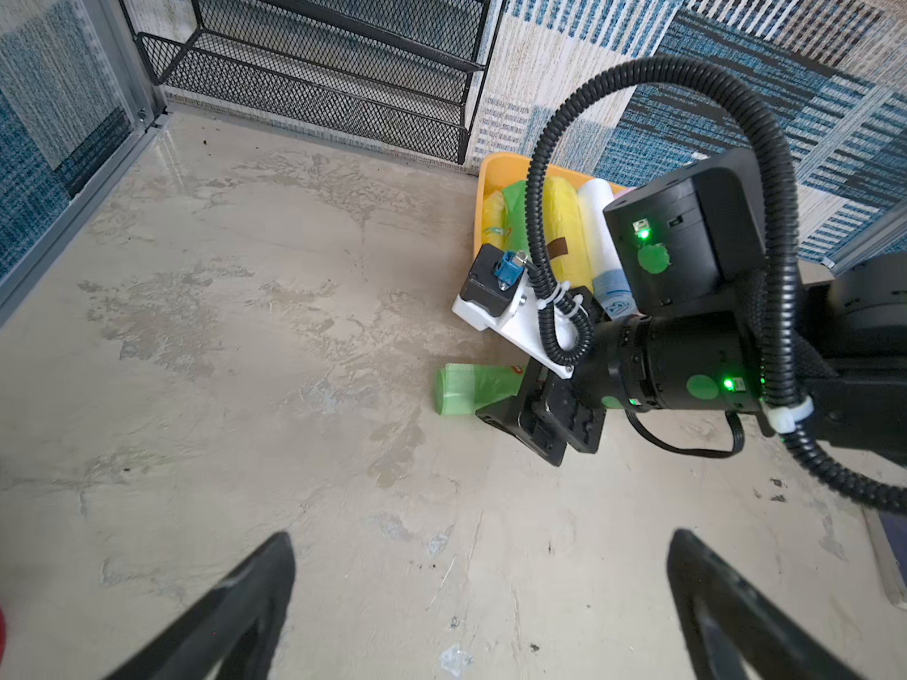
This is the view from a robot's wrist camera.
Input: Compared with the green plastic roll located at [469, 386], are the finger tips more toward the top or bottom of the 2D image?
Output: Bottom.
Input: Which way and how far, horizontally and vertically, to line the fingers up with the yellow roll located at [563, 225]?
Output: 80 mm right / 5 mm up.
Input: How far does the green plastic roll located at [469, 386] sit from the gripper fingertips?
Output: 261 mm.
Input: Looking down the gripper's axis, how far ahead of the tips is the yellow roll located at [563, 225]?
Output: 318 mm.
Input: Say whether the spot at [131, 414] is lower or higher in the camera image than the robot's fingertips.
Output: Higher.
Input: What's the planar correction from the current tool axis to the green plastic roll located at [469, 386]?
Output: 13 mm left / 116 mm down.
